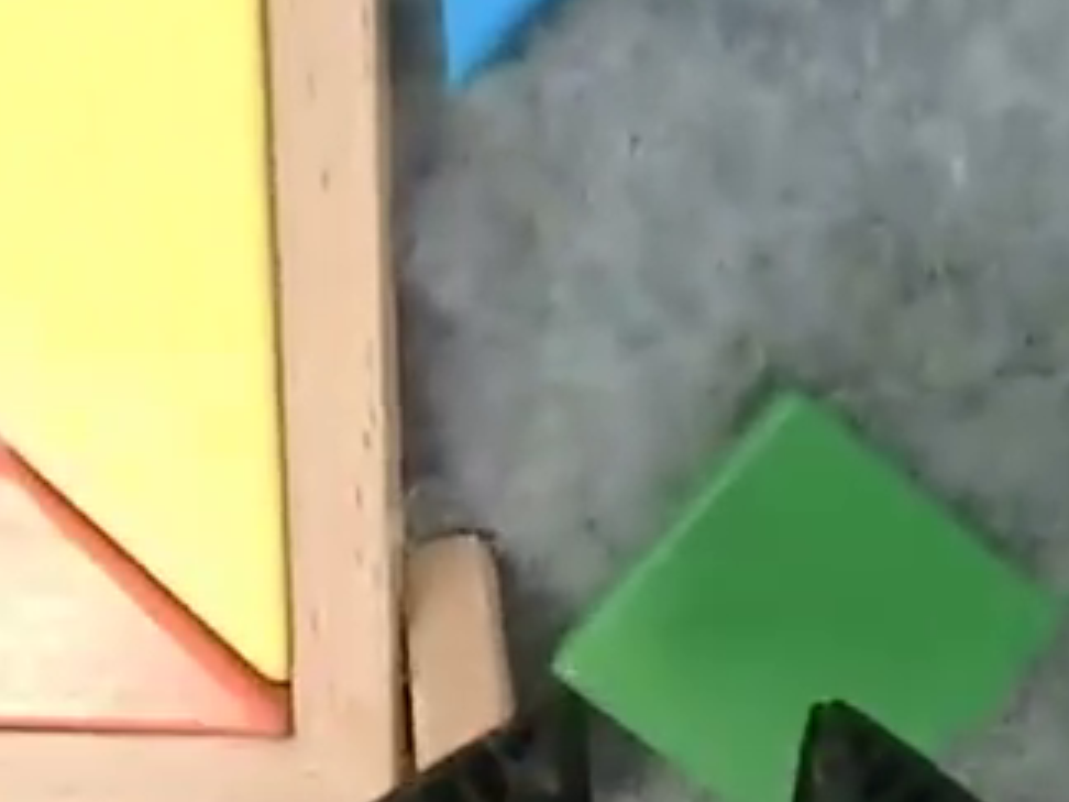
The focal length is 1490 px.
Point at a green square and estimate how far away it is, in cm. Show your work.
Position in the image: (813, 585)
Opposite edges: (691, 779), (929, 497)
Span in the image = √((929 - 691)² + (779 - 497)²) = 369 px
Real span ≈ 3.5 cm
Distance from the camera = focal length × real span / span in the image = 1490 × 3.5 / 369 = 14.1 cm
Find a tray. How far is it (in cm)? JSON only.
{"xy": [328, 216], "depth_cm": 12.9}
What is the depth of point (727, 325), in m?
0.14
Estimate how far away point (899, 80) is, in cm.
13.6
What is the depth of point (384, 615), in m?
0.14
